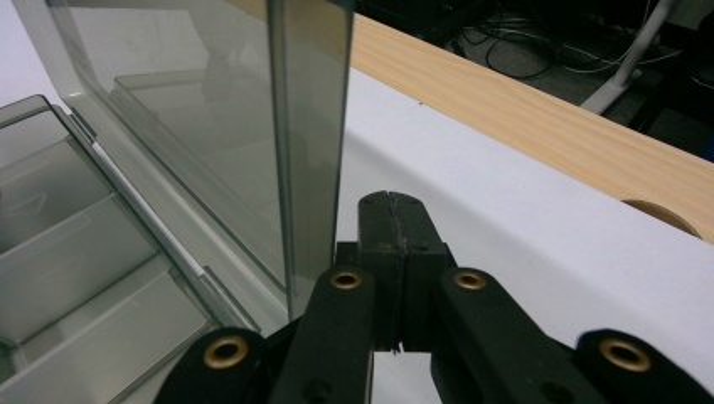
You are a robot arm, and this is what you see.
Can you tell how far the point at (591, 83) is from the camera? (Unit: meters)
That's 1.381 m.
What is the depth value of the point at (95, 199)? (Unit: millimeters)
Roughly 185 mm from the viewpoint.
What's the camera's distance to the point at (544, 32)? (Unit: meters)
Estimated at 1.575 m.
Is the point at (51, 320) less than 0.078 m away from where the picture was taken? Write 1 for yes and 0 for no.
0
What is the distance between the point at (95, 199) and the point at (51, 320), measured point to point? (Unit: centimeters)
Straight line: 6.2 cm.
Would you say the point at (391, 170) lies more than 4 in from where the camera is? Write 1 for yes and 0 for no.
1
